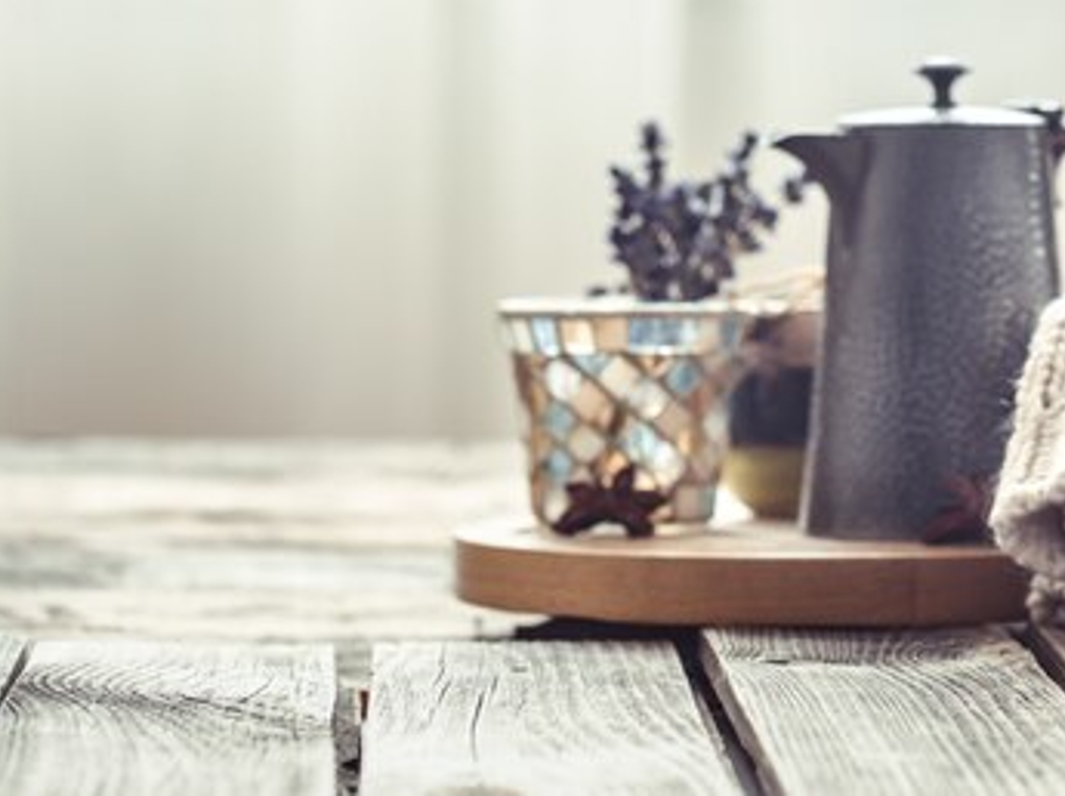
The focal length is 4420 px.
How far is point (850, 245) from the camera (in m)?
1.99
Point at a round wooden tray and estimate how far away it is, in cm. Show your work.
Pixel: (733, 578)
Endpoints: (455, 566), (1023, 590)
Size in the image = √((1023 - 455)² + (590 - 566)²) = 569 px
Physical size ≈ 24.5 cm
Depth = focal length · physical size / size in the image = 4420 · 24.5 / 569 = 190.3 cm
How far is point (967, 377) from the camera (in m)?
1.97
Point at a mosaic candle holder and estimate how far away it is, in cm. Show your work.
Pixel: (625, 396)
Endpoints: (517, 374), (726, 414)
Size in the image = √((726 - 517)² + (414 - 374)²) = 213 px
Physical size ≈ 9.8 cm
Depth = focal length · physical size / size in the image = 4420 · 9.8 / 213 = 203.4 cm
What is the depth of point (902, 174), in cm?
197.4
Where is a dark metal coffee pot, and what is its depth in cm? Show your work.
Pixel: (936, 294)
Endpoints: (856, 535), (998, 109)
Size in the image = √((998 - 856)² + (535 - 109)²) = 449 px
Physical size ≈ 20.0 cm
Depth = focal length · physical size / size in the image = 4420 · 20.0 / 449 = 196.9 cm
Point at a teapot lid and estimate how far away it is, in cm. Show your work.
Pixel: (943, 106)
Endpoints: (841, 118), (1041, 118)
Size in the image = 1041 - 841 = 200 px
Physical size ≈ 9.0 cm
Depth = focal length · physical size / size in the image = 4420 · 9.0 / 200 = 198.9 cm
